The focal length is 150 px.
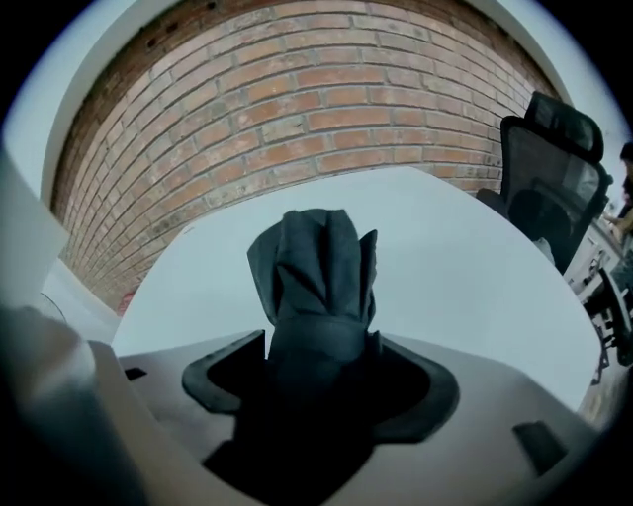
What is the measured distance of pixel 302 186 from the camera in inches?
15.71

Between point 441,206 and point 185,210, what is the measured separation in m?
0.712

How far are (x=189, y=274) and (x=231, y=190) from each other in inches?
11.53

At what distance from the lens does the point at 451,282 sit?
0.122 meters

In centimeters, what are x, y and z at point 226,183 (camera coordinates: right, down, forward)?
(-26.8, -21.9, 38.5)

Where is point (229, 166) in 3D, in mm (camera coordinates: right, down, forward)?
(-246, -256, 354)

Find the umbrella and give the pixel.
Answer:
(314, 266)

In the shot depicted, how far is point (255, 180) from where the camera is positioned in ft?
1.291

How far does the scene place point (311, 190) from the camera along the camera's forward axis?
1.190 ft

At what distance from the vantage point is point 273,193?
0.410m

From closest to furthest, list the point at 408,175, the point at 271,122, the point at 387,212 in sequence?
the point at 387,212 < the point at 271,122 < the point at 408,175

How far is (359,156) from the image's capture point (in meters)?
0.374

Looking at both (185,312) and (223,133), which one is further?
(223,133)

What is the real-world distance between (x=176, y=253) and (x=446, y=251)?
545 millimetres

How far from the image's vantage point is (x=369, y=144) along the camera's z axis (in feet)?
1.153

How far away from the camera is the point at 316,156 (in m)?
0.368

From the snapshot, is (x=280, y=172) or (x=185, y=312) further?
(x=280, y=172)

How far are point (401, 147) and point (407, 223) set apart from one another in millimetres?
340
